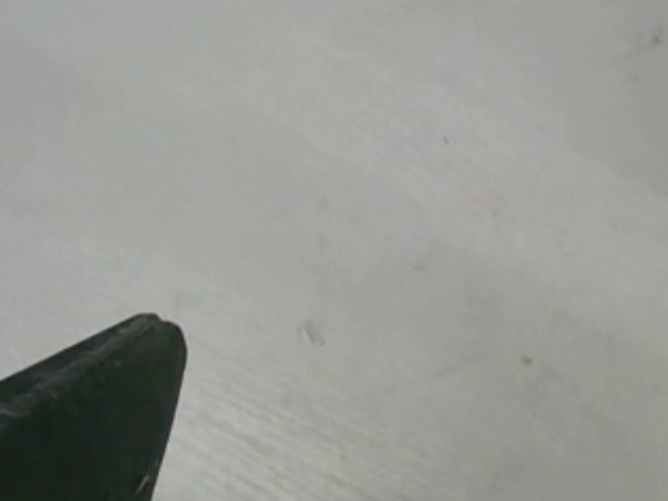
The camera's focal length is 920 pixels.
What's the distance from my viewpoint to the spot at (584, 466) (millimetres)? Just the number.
292

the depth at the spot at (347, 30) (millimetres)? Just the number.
335

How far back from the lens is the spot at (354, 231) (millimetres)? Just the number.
310

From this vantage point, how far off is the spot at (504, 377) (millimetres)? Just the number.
299

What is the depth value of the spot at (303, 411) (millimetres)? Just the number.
289

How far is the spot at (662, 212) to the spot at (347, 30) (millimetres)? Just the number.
134

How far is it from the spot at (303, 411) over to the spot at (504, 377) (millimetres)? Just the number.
67

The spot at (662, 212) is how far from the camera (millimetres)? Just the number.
326

